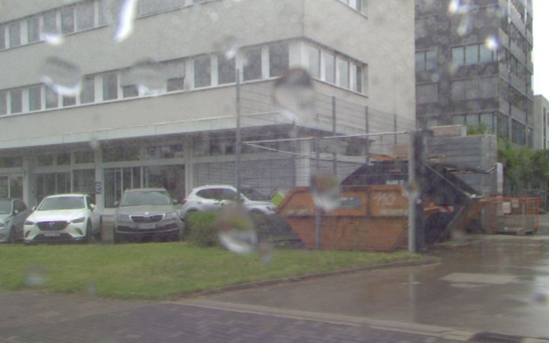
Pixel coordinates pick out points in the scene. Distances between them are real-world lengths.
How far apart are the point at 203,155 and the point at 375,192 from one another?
14643 mm

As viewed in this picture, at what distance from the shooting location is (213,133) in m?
23.5

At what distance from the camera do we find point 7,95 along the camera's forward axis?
3552cm

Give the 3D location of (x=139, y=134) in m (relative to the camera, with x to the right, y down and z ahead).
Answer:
(-5.81, -1.51, 25.49)

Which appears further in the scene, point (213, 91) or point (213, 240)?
point (213, 91)

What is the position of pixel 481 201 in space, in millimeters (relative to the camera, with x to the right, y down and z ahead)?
(5483, 754, 15425)

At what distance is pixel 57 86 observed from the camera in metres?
35.0

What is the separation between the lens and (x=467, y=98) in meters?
59.3

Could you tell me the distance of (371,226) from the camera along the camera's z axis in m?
13.1

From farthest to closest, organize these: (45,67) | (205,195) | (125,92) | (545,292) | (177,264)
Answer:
(45,67), (125,92), (205,195), (177,264), (545,292)

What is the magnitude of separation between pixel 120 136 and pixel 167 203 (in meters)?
8.43

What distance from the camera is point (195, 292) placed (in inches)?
341

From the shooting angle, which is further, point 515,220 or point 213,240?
point 515,220

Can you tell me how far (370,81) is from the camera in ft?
93.3

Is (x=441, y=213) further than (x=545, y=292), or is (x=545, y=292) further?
(x=441, y=213)

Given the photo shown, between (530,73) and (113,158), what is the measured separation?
192ft

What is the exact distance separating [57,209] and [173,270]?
8.35m

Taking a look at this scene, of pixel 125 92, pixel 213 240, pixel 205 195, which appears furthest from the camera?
pixel 125 92

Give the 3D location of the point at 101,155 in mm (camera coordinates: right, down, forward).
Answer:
(-8716, -736, 29833)

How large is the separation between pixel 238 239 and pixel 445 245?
18.0 ft

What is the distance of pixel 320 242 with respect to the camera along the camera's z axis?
42.3ft

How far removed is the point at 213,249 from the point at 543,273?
7380mm

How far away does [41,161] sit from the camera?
33.6m
